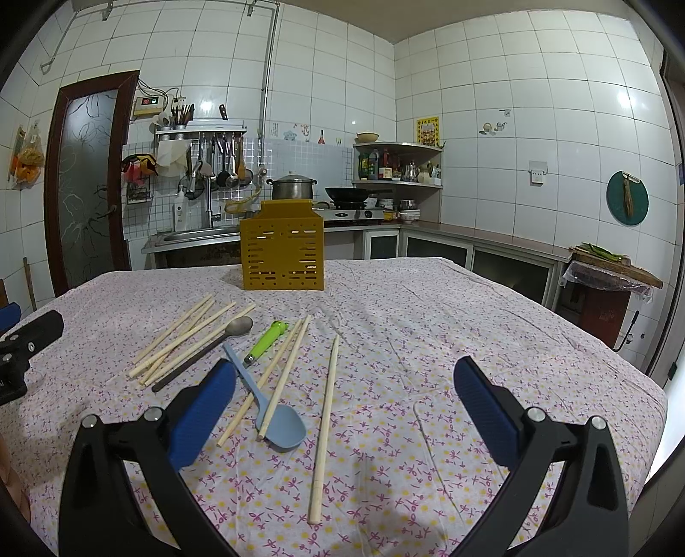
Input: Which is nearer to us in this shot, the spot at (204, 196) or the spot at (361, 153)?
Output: spot at (204, 196)
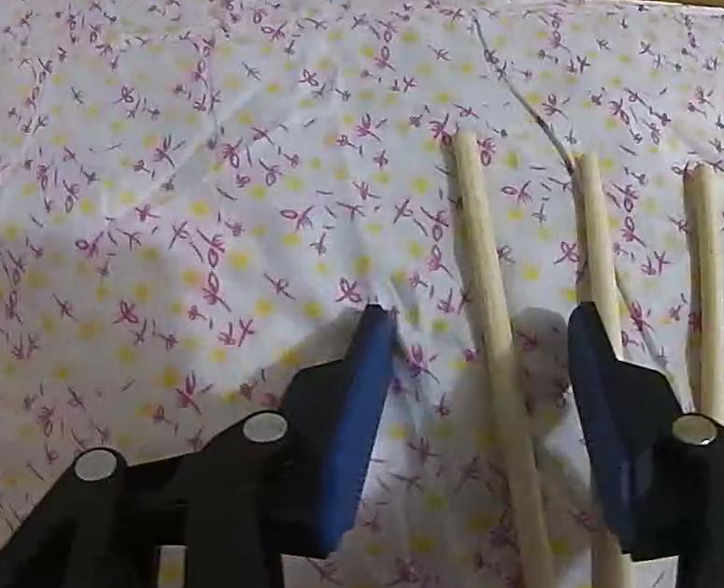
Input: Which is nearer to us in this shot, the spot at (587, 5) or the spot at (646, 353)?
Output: spot at (646, 353)
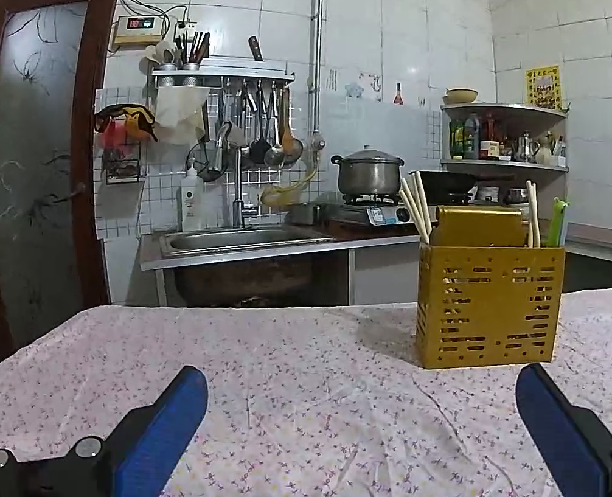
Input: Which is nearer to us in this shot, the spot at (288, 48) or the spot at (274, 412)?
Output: spot at (274, 412)
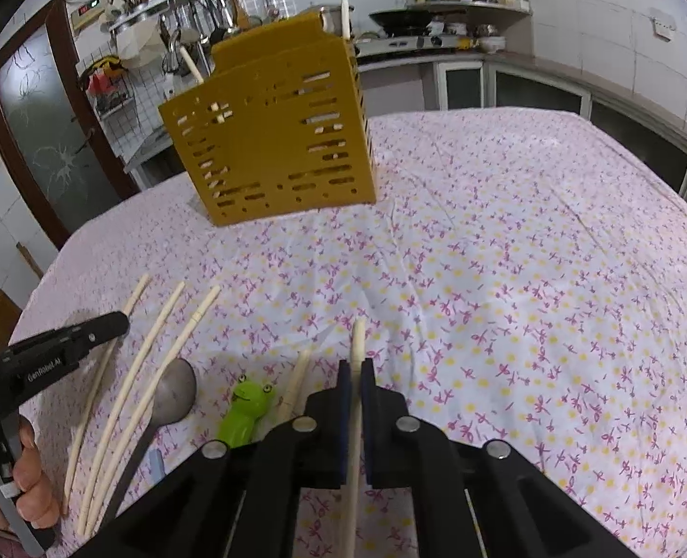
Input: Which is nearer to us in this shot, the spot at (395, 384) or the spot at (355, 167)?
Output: spot at (395, 384)
